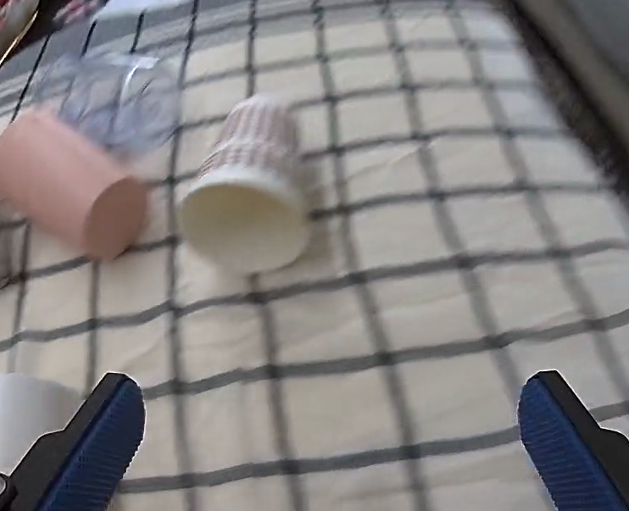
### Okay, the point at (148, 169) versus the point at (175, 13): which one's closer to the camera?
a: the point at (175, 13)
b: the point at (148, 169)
b

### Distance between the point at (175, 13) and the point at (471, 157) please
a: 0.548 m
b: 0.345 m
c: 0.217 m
b

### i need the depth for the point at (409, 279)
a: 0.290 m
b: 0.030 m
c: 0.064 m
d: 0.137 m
a

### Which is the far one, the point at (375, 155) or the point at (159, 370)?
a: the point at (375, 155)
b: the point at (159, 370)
a

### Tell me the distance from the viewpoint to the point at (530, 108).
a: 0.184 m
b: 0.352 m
b

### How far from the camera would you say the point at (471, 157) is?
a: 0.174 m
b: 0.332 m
b

